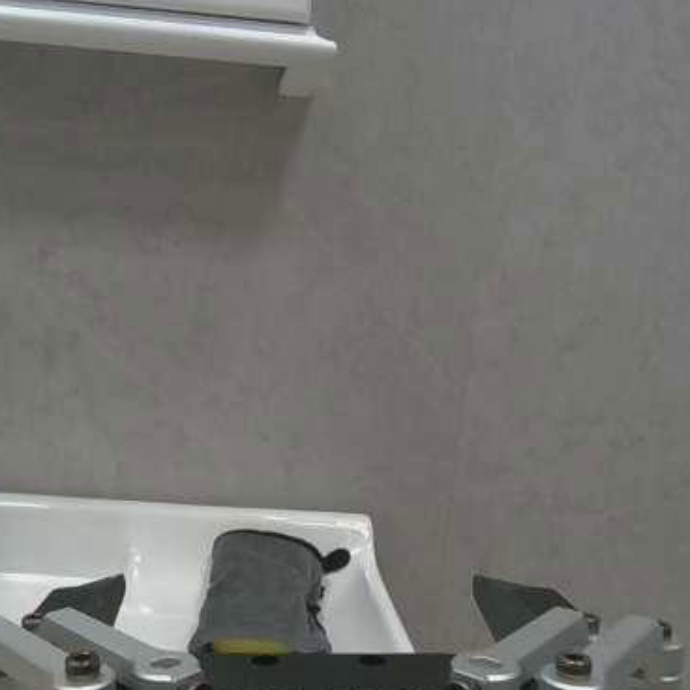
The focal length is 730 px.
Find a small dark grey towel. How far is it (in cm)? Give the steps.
Position in the image: (267, 574)
Edge pixels: (209, 587), (318, 610)
Span in pixels = sqrt((318 - 209)^2 + (610 - 587)^2) = 111 px
Physical span: about 8.8 cm
Distance from the camera = focal length * physical span / span in pixels = 730 * 8.8 / 111 = 57.9 cm
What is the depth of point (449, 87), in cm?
62.3
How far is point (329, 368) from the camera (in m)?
0.670
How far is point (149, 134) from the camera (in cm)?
61.5
